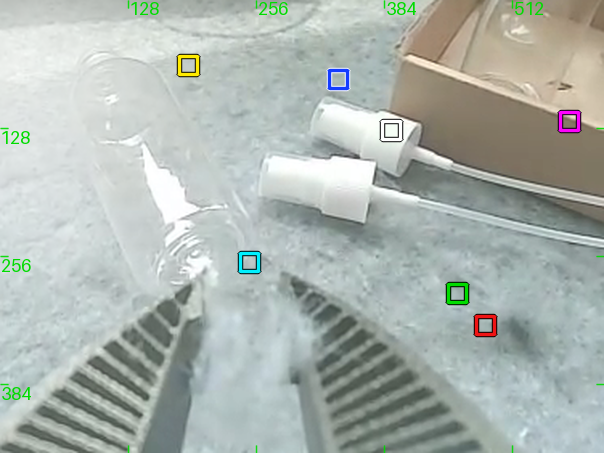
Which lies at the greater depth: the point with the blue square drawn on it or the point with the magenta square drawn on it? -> The point with the blue square drawn on it
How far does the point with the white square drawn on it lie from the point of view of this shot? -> 11.1 in
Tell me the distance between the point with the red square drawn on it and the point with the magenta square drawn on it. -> 3.1 in
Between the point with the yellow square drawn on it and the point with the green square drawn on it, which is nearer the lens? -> The point with the green square drawn on it
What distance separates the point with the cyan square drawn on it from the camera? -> 10.0 in
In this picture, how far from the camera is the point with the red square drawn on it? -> 9.9 in
